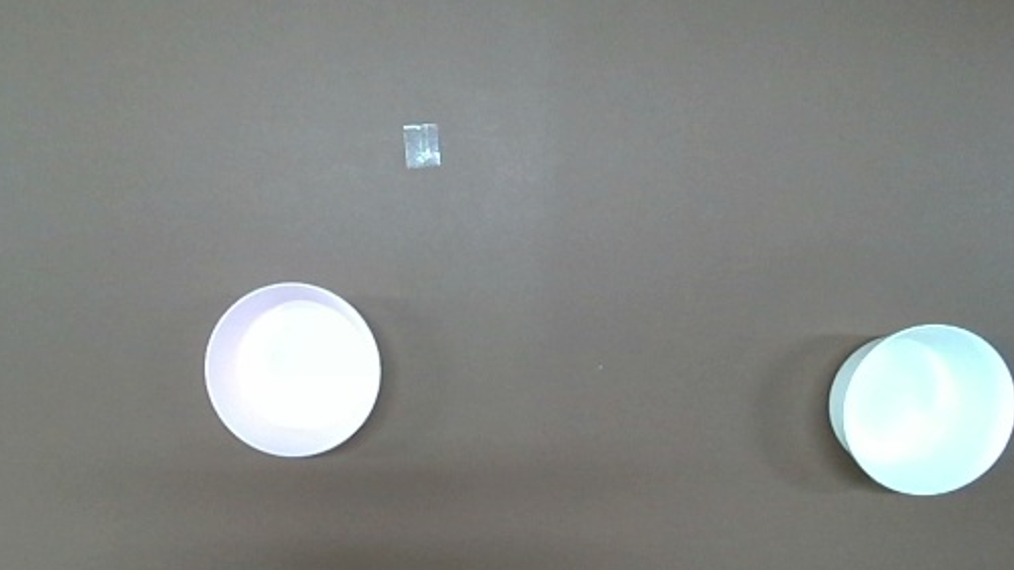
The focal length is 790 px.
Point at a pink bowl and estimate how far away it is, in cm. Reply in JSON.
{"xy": [295, 372], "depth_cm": 55.9}
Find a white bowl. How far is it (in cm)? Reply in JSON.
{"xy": [925, 412], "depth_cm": 56.8}
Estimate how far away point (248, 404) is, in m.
0.554
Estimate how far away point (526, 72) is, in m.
0.537
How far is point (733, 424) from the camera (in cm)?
57.0
